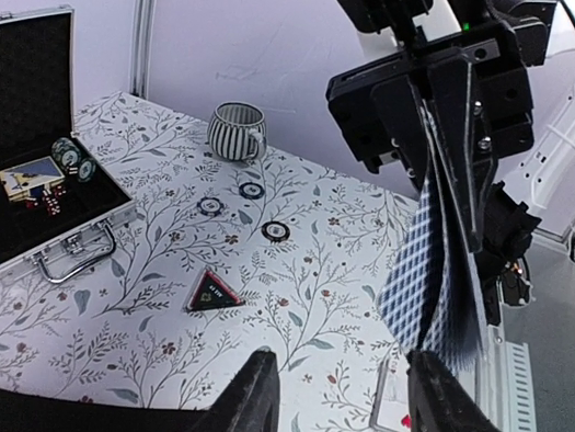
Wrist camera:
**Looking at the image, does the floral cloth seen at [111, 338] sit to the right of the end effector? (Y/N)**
N

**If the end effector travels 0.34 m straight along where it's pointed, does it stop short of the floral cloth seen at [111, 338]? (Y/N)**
N

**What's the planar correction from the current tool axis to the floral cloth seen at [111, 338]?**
0.233 m left, 0.187 m down

